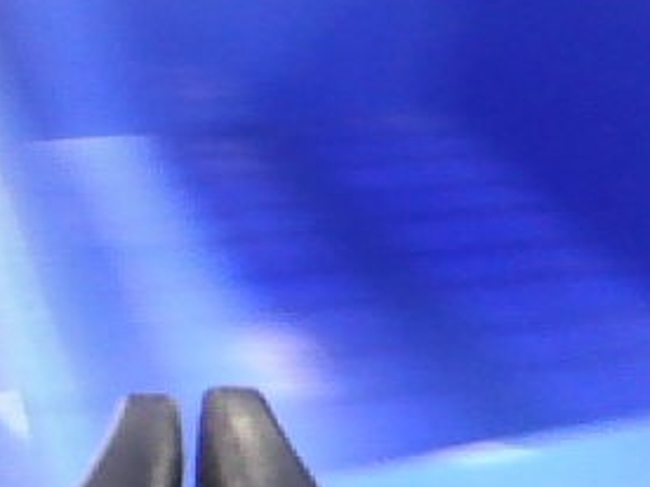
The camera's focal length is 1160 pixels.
For the spot at x=425, y=281 versus the spot at x=38, y=304, the deeper object is the spot at x=425, y=281.
In the real scene, the spot at x=559, y=372 and the spot at x=41, y=62 are separated by 30.0 centimetres, point to point.
The spot at x=229, y=292 appears at a camera distance of 53.0 centimetres.
A straight line from the spot at x=345, y=135 to the spot at x=425, y=281 would be 15.1 centimetres long.
Of the spot at x=345, y=135 and the spot at x=559, y=372, the lower depth value goes to the spot at x=559, y=372.
From the lens, the spot at x=41, y=62 is about 59.2 centimetres away.
The range from the camera to the spot at x=582, y=347 is 51.4 centimetres.
From the spot at x=229, y=292 to the spot at x=38, y=304 it is 30.1 centimetres.
